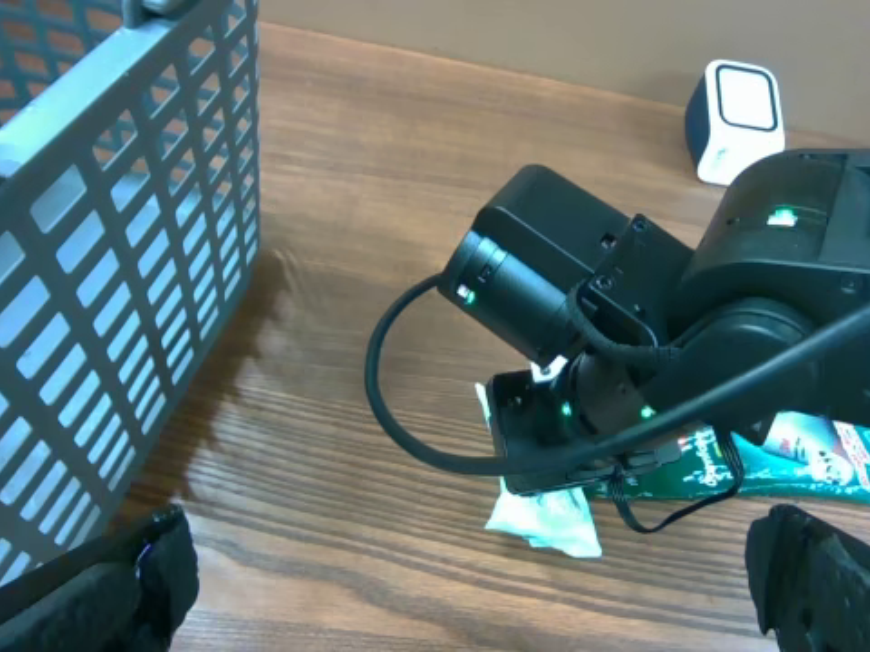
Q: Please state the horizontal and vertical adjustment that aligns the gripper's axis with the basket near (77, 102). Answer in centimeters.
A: 14.5 to the left; 5.3 up
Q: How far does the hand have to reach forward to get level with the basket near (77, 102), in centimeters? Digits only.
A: 15.3
